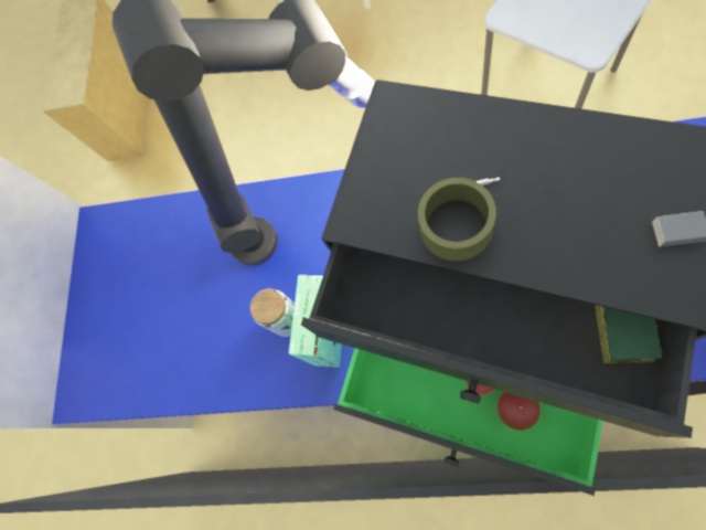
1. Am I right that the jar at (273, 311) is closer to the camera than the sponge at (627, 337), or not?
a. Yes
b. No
b
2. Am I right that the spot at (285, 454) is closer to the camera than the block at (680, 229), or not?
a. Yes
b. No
b
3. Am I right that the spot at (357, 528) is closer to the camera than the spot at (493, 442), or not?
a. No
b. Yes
a
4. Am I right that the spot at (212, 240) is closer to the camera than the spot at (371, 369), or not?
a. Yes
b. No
b
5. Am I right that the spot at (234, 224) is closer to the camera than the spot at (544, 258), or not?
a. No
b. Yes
a
